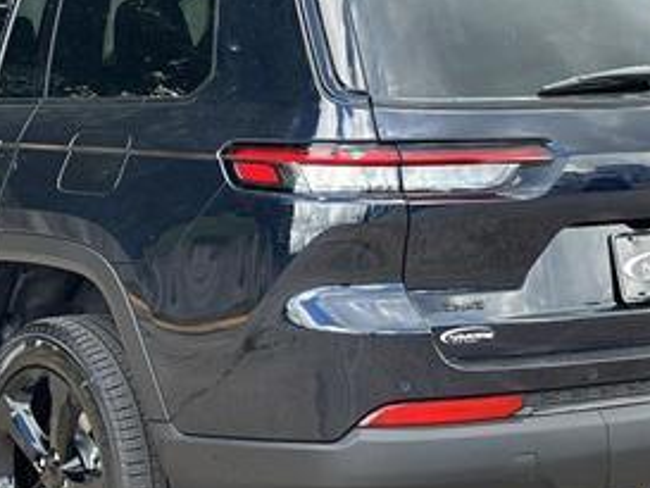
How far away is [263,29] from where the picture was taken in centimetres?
405

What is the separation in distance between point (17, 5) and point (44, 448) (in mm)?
1292

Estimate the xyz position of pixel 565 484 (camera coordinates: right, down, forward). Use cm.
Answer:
(53, 54, 394)

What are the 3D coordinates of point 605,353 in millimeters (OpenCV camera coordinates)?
(639, 249, 4015)

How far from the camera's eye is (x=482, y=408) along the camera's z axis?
12.7ft

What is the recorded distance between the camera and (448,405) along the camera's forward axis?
3829 millimetres

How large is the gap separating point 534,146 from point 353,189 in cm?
44

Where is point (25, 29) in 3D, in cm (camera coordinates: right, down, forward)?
(-84, -60, 483)

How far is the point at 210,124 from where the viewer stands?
13.3 feet

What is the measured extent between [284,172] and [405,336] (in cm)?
45

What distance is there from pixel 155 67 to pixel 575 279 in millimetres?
1180

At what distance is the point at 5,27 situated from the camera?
4898 millimetres

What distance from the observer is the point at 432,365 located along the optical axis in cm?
380

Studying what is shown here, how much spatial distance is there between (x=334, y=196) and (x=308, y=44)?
0.39m

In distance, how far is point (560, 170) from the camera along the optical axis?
12.9ft

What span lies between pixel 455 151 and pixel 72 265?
42.2 inches

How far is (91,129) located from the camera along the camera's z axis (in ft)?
14.4

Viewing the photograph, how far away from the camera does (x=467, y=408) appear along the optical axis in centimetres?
384
